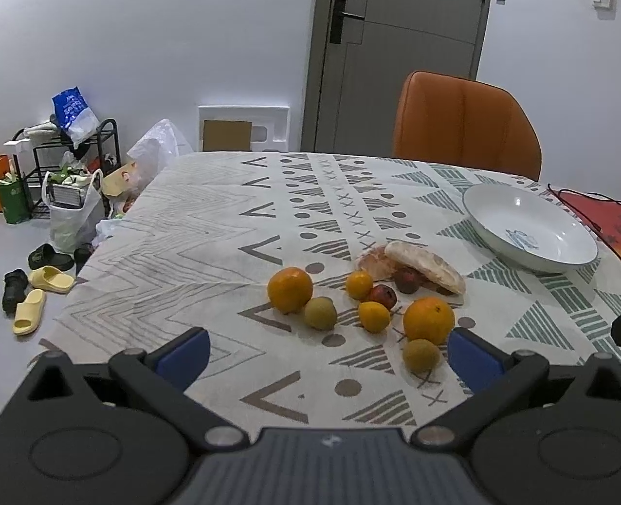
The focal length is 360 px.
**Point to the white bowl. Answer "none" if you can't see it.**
(529, 233)

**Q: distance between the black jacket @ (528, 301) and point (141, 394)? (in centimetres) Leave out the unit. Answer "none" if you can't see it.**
none

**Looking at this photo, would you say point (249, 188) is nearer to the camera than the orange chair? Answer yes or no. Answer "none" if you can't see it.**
yes

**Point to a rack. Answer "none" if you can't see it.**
(110, 134)

